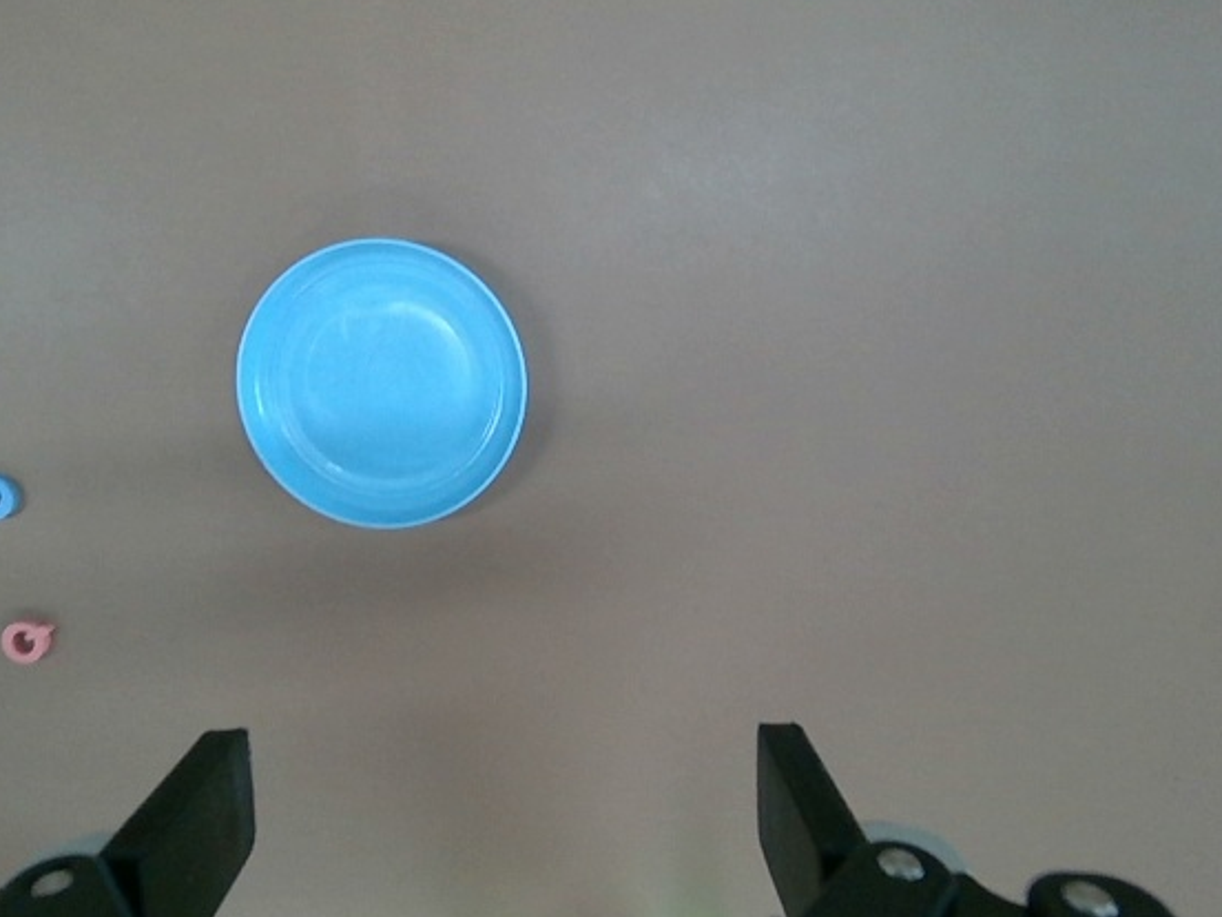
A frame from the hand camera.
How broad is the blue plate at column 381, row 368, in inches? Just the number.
7.8
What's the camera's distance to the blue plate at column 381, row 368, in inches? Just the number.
23.6
